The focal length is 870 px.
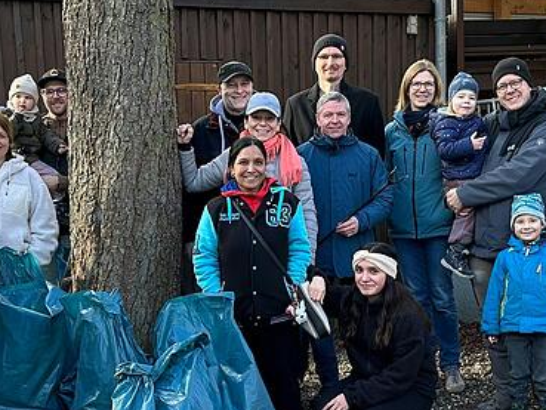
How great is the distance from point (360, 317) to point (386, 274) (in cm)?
25

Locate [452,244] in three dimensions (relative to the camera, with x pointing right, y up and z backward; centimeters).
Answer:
(103, -23, -498)

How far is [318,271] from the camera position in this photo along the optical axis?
14.3 ft

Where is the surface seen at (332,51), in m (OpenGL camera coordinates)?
(0.34, 0.88, -5.04)

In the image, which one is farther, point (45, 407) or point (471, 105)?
point (471, 105)

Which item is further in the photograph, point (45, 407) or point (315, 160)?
point (315, 160)

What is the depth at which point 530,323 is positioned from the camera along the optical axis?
14.4ft

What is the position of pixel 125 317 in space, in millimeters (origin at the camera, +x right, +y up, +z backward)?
(-660, -502, -3863)

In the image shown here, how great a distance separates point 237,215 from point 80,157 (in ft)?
2.88

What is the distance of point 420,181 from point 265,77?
2968 millimetres

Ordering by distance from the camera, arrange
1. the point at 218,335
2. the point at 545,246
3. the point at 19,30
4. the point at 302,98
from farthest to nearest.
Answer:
the point at 19,30, the point at 302,98, the point at 545,246, the point at 218,335

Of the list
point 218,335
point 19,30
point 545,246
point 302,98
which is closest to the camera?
point 218,335

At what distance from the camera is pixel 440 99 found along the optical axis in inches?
201

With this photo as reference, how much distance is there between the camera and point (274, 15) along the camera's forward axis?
769 centimetres

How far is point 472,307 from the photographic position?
7.27m

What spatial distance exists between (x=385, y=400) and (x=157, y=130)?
67.0 inches

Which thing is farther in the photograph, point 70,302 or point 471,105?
point 471,105

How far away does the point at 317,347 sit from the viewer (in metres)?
4.57

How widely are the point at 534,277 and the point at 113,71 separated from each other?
234cm

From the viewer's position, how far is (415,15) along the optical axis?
325 inches

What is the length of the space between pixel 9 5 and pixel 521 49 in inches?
235

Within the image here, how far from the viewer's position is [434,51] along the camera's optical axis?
27.4ft

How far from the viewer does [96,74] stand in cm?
423
